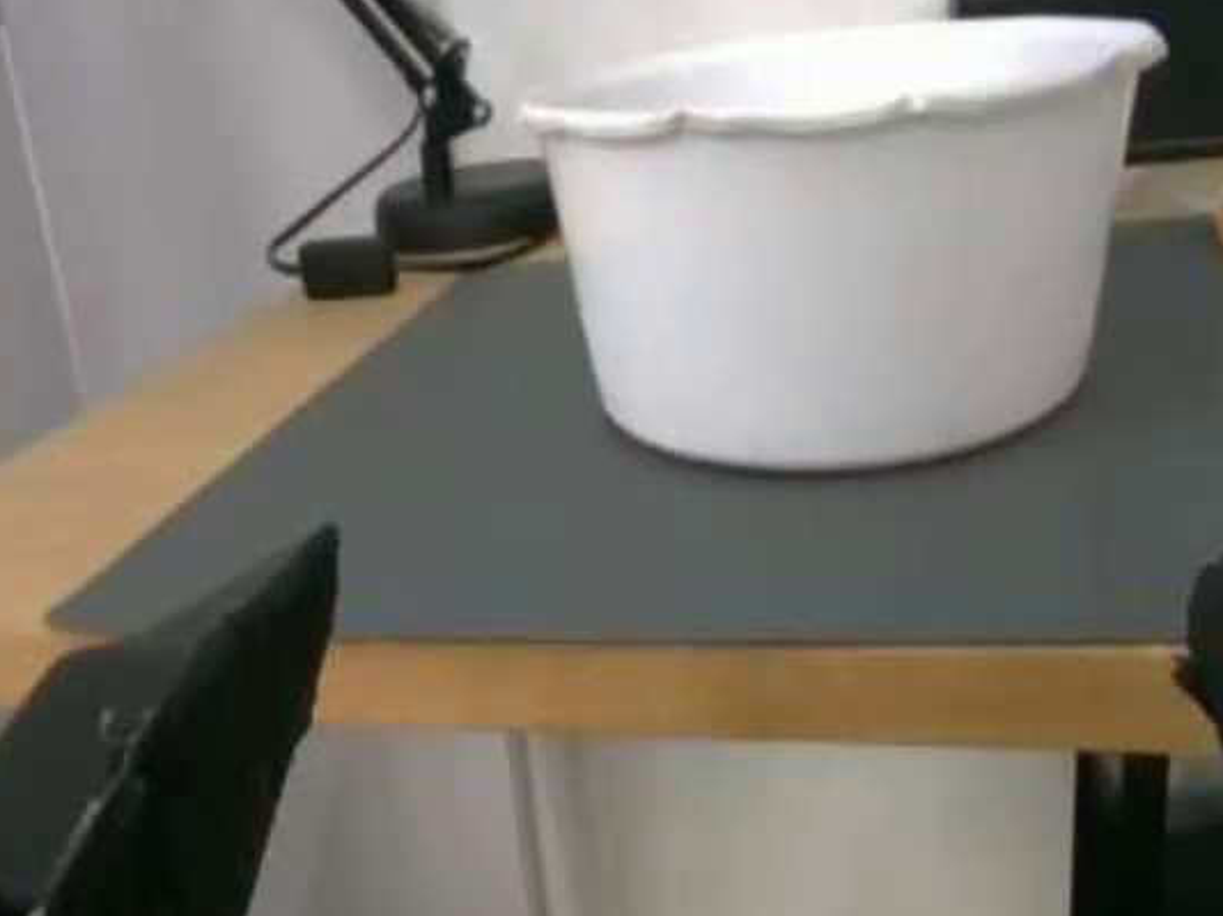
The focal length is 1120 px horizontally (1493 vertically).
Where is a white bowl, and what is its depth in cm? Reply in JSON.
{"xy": [838, 235], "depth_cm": 34.8}
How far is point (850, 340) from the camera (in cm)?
36.4
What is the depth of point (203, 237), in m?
1.035
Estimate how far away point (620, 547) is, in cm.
37.0
